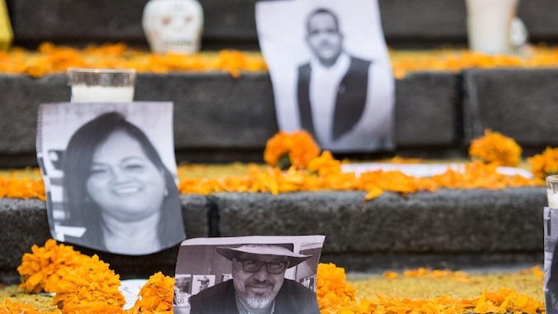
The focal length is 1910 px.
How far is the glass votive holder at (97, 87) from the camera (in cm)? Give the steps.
Endpoints: (67, 83), (134, 83)
Physical span ≈ 15.4 cm
Apparent span = 134 − 67 = 67 px
Depth = focal length × physical span / apparent span = 1910 × 15.4 / 67 = 439.0 cm
